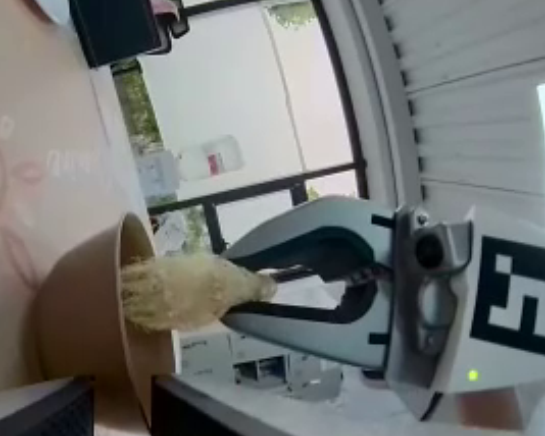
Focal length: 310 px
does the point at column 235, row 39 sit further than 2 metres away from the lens Yes
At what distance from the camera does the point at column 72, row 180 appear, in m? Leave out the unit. 0.19
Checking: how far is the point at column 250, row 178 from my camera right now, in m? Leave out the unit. 2.98
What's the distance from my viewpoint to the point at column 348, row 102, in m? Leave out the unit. 3.14
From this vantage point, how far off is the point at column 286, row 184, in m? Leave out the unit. 3.10
